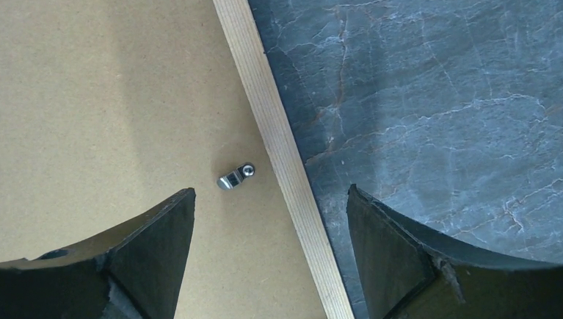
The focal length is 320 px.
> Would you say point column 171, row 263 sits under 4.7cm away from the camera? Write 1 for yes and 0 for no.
0
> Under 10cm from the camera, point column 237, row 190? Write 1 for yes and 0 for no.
0
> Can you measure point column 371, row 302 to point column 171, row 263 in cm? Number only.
7.3
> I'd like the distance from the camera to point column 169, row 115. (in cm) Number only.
17.1
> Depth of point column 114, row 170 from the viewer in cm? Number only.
17.7
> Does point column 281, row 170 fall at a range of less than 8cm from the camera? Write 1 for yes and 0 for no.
0
